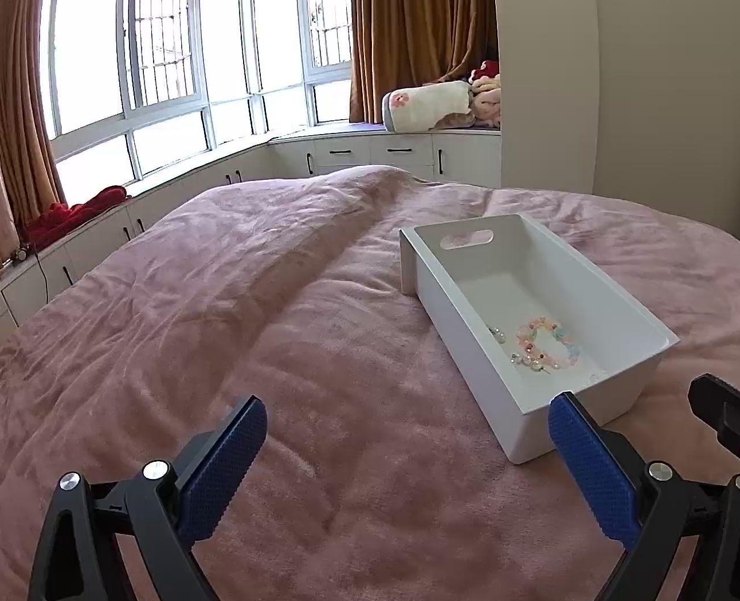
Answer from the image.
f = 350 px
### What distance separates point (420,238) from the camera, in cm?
40.6 cm.

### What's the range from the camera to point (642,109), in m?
0.873 m.

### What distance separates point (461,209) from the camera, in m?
0.700 m.

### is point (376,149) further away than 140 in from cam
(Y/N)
N.

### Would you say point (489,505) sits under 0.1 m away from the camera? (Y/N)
N.

